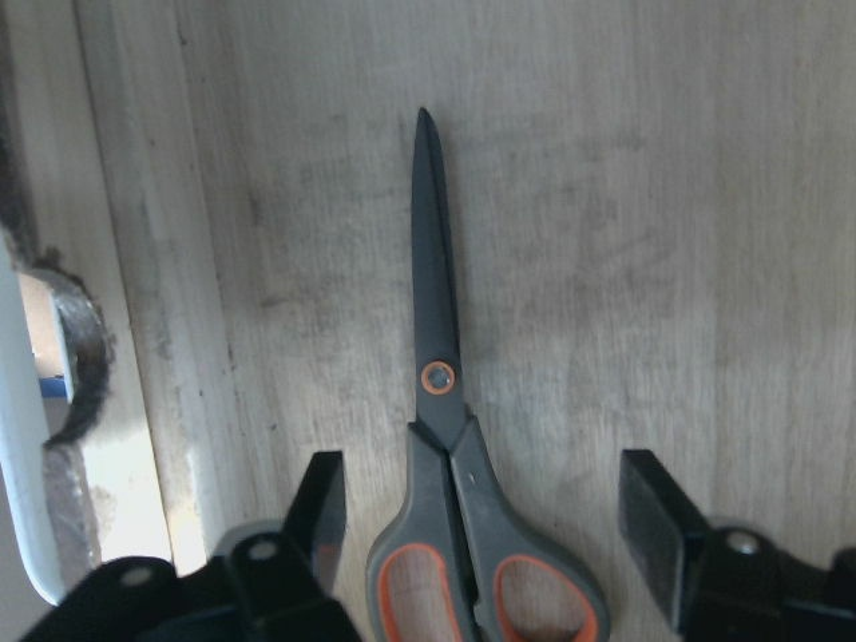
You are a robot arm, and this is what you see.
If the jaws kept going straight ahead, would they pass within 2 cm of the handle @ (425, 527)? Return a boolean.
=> false
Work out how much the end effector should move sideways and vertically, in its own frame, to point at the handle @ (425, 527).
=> left by 1.6 cm; down by 3.5 cm
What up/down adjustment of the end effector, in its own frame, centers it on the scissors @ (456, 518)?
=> down by 3.2 cm
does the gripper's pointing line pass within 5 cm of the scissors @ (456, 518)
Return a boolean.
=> true
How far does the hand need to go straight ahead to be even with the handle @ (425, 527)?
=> about 3.3 cm
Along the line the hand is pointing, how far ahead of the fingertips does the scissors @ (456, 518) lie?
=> about 3.4 cm
